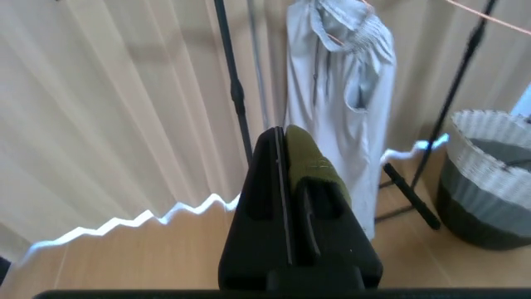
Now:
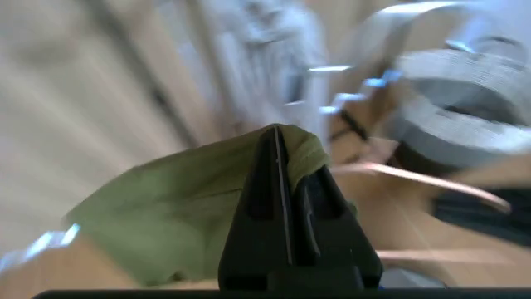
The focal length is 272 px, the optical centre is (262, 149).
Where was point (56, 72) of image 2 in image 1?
[152, 67]
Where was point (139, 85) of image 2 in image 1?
[211, 94]
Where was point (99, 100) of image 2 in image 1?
[175, 99]
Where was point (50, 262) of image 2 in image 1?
[76, 252]
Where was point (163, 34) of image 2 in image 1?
[246, 50]
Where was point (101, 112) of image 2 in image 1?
[173, 111]
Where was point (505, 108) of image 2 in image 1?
out of view
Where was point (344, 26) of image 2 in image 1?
[400, 79]
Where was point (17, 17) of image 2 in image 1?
[143, 18]
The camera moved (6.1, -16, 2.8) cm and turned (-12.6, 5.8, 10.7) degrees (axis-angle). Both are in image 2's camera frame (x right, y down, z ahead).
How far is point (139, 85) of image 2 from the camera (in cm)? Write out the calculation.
Same point in image 1: (211, 94)
Lens distortion: small
Corrected for the turn = (211, 94) rotated by (12.6, -5.8, -10.7) degrees = (161, 40)
Disparity in y = 40 - 85 = -45 px
Pixels from centre = 40 - 149 = -109 px
Depth = (focal length × move down - pixels from centre × move ahead) / disparity = (272 × (-16) - (-109) × 2.8) / (-45) = (-4352 - (-305.2)) / (-45) = -4046.8 / (-45) = 89.9 cm
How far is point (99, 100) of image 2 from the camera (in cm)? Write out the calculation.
Same point in image 1: (175, 99)
Lens distortion: small
Corrected for the turn = (175, 99) rotated by (12.6, -5.8, -10.7) degrees = (122, 52)
Disparity in y = 52 - 100 = -48 px
Pixels from centre = 52 - 149 = -97 px
Depth = (focal length × move down - pixels from centre × move ahead) / disparity = (272 × (-16) - (-97) × 2.8) / (-48) = (-4352 - (-271.6)) / (-48) = -4080.4 / (-48) = 85.0 cm
